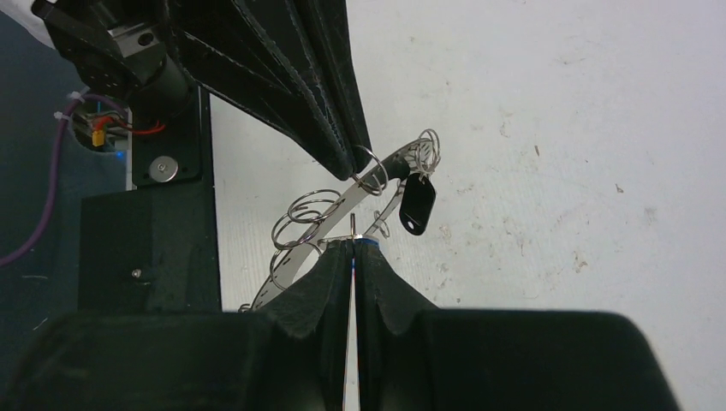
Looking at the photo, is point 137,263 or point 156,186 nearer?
point 137,263

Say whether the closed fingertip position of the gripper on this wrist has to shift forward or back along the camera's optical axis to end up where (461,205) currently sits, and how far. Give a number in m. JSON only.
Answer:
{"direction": "forward", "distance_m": 0.232}

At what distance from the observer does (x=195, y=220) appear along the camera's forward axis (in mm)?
374

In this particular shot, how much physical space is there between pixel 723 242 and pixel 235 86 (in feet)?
1.578

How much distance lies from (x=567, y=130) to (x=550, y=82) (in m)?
0.063

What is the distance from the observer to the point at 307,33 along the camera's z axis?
0.119 meters

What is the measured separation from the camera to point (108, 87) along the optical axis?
1.039ft

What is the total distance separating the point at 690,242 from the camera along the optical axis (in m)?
0.371

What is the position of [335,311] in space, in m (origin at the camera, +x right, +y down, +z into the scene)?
(-0.006, 0.026, 0.091)

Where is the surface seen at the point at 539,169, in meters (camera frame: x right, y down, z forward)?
(0.191, -0.037, 0.394)

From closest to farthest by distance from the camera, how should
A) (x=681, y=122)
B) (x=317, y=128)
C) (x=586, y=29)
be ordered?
(x=317, y=128) → (x=681, y=122) → (x=586, y=29)

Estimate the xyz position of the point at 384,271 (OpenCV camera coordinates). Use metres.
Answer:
(0.007, 0.019, 0.108)

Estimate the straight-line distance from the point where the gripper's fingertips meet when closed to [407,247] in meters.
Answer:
0.226

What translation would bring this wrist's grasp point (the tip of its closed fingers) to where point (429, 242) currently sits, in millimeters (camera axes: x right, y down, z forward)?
(72, 19, 220)

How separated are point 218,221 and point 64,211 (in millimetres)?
159

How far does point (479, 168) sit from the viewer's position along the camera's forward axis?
39.4cm

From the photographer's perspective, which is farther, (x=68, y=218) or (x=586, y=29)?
(x=586, y=29)

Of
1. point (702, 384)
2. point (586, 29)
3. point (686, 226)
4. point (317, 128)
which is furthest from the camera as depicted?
point (586, 29)

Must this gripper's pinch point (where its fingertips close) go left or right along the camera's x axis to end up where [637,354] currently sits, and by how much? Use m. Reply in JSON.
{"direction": "right", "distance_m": 0.027}

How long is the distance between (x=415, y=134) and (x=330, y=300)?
1.103 feet

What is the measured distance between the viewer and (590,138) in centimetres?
40.5

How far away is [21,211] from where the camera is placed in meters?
0.374

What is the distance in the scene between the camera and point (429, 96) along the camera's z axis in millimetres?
420

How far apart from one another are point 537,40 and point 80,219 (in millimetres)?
546

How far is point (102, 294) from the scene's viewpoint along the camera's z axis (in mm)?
350

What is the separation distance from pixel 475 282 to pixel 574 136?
0.201 m

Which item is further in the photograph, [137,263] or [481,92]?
[481,92]
